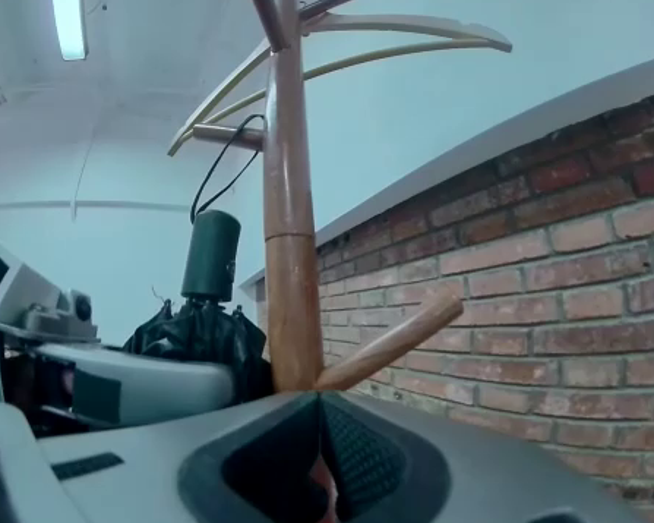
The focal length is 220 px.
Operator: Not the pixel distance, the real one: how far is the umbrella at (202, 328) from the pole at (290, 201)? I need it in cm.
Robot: 9.1
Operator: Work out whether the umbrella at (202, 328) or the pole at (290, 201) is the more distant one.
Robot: pole
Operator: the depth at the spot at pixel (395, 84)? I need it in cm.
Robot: 42.2
